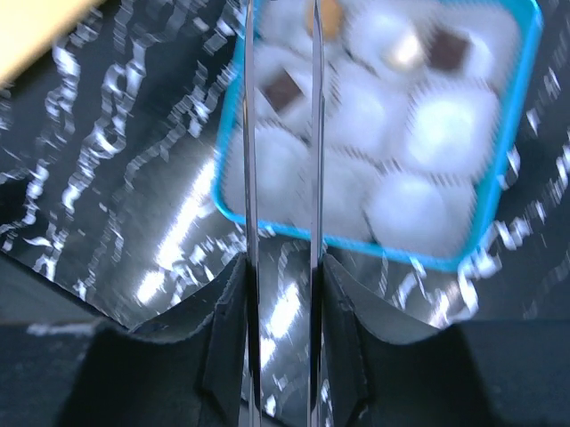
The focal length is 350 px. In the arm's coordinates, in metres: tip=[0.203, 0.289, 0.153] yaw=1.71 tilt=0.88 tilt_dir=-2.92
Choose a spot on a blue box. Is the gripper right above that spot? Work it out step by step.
Blue box: pixel (506, 133)
Where the gripper would land: (303, 241)
Offset right in the image ≈ 0.138 m
Offset up in the image ≈ 0.074 m
Image right, in the arm's axes = (cos(yaw), sin(yaw)) = (cos(1.71), sin(1.71)) = (-0.139, 0.990)
Image up, in the arm's axes = (-sin(yaw), cos(yaw)) = (-0.990, -0.139)
Move = offset right × image right + offset up × image up = 0.138 × (-0.139, 0.990) + 0.074 × (-0.990, -0.139) = (-0.092, 0.126) m
Goal = tip + move = (0.203, 0.289) + (-0.092, 0.126) = (0.111, 0.415) m
Length of the move = √((-0.092)² + 0.126²) = 0.156 m
Lined up (within 0.02 m)? 0.156 ≥ 0.02, so no
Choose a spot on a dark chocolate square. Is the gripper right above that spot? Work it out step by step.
Dark chocolate square: pixel (283, 89)
Where the gripper would land: (303, 241)
Offset right in the image ≈ -0.013 m
Offset up in the image ≈ 0.120 m
Image right, in the arm's axes = (cos(yaw), sin(yaw)) = (cos(1.71), sin(1.71)) = (-0.139, 0.990)
Image up, in the arm's axes = (-sin(yaw), cos(yaw)) = (-0.990, -0.139)
Move = offset right × image right + offset up × image up = -0.013 × (-0.139, 0.990) + 0.120 × (-0.990, -0.139) = (-0.117, -0.030) m
Goal = tip + move = (0.203, 0.289) + (-0.117, -0.030) = (0.086, 0.259) m
Length of the move = √((-0.117)² + (-0.030)²) = 0.121 m
Lined up (within 0.02 m)? 0.121 ≥ 0.02, so no
